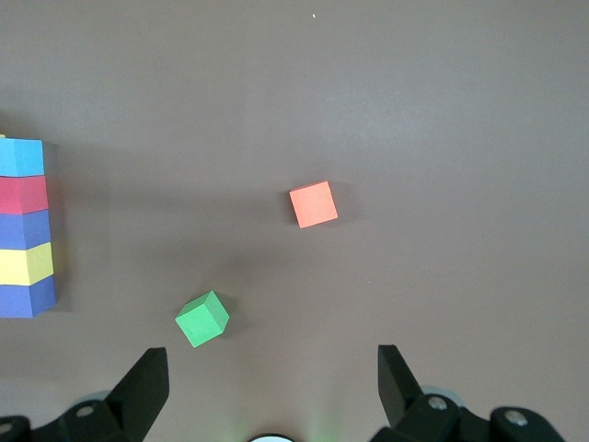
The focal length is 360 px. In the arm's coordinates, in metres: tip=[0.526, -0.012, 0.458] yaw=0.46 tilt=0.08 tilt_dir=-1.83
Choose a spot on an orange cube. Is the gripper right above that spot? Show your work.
Orange cube: pixel (314, 204)
Spot straight below the gripper: (301, 214)
Gap right in the image ≈ 0.020 m
Gap up in the image ≈ 0.016 m
Image right, in the arm's axes = (cos(yaw), sin(yaw)) = (cos(0.46), sin(0.46)) = (0.896, 0.444)
Image up, in the arm's axes = (-sin(yaw), cos(yaw)) = (-0.444, 0.896)
Move = gap right · image right + gap up · image up = 0.020 · (0.896, 0.444) + 0.016 · (-0.444, 0.896) = (0.011, 0.023) m
New position = tip + move = (0.526, -0.012) + (0.011, 0.023) = (0.537, 0.011) m
Length of the move = √(0.011² + 0.023²) = 0.025 m
Lined up (within 0.02 m)? 0.025 ≥ 0.02, so no
